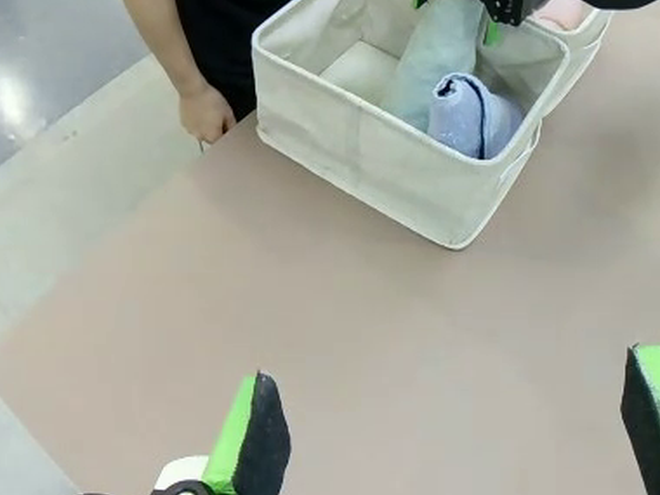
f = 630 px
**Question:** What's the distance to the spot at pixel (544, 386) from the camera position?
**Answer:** 57.1 cm or so.

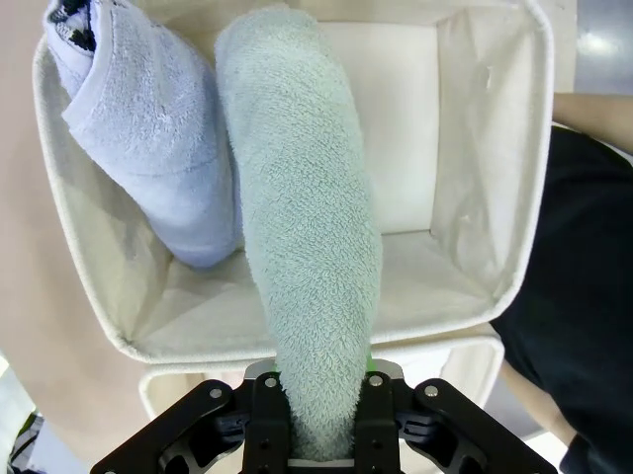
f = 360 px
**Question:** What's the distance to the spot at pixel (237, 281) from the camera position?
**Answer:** 28.7 cm or so.

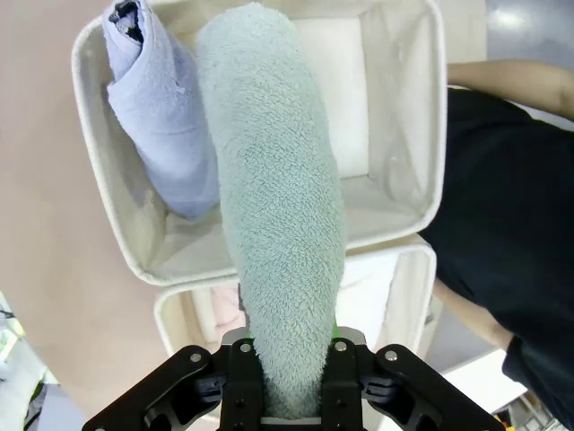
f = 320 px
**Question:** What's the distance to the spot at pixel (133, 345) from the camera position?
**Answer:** 45.3 cm or so.

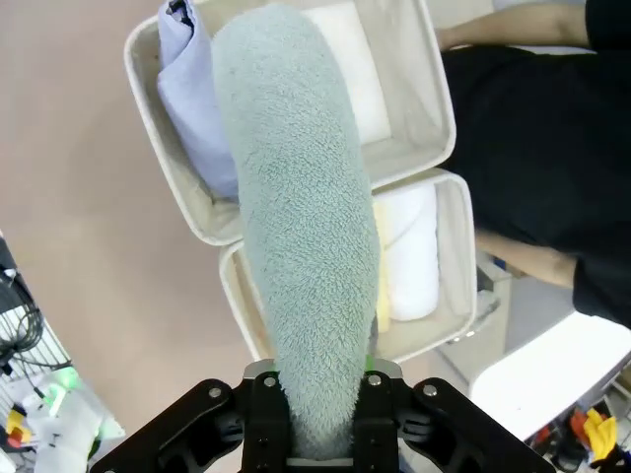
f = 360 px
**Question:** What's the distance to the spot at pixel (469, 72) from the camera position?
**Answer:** 46.8 cm or so.

